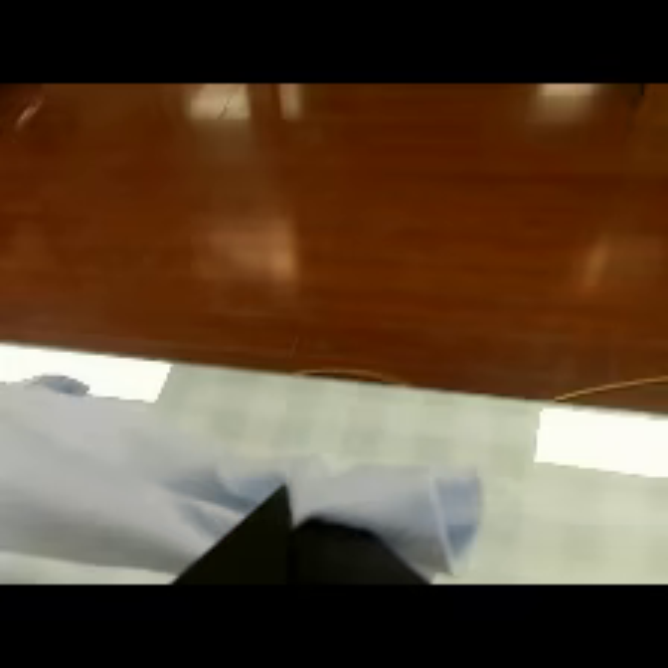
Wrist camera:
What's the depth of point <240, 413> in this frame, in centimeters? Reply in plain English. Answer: Roughly 79.4 centimeters from the viewpoint.
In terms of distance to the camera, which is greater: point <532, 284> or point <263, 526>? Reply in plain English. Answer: Point <532, 284> is deeper.
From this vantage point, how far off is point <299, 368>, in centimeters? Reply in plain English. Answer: About 84.3 centimeters from the camera.
